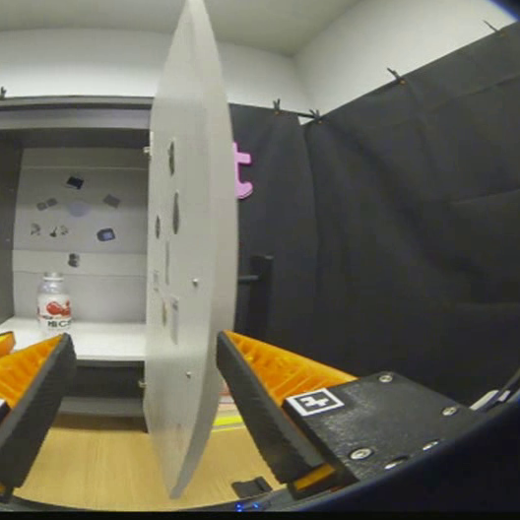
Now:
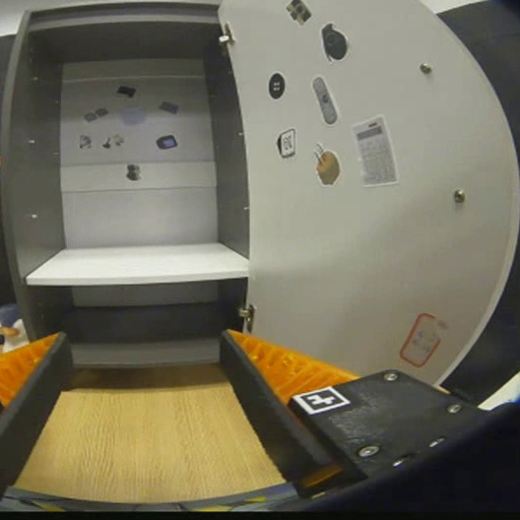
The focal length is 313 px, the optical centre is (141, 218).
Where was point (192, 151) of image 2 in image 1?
[127, 244]
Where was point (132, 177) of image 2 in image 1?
[72, 264]
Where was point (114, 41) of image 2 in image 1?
[63, 141]
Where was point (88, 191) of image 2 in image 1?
[34, 273]
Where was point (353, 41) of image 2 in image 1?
[186, 220]
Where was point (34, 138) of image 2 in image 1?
out of view
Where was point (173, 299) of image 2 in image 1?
[106, 369]
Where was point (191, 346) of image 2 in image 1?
[106, 412]
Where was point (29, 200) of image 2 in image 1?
out of view
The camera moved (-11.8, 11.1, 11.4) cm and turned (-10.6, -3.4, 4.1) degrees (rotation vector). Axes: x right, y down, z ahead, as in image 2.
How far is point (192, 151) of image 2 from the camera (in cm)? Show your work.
In image 1: (127, 244)
Lens distortion: too large to triangulate
Depth by eye ≈ 78.5 cm
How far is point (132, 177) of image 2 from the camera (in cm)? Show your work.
In image 1: (72, 264)
Lens distortion: too large to triangulate
Depth by eye ≈ 78.7 cm
